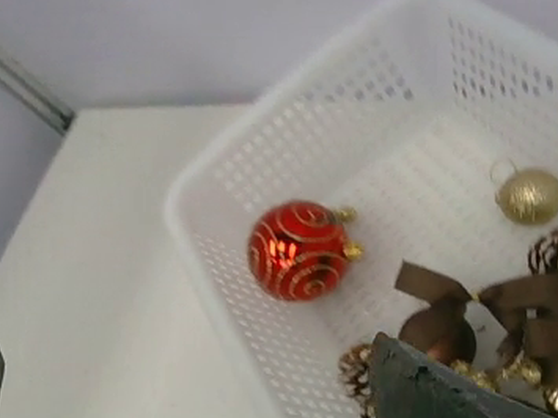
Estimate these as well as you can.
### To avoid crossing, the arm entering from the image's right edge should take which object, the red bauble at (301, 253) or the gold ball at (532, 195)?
the gold ball

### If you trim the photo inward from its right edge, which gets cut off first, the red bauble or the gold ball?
the gold ball

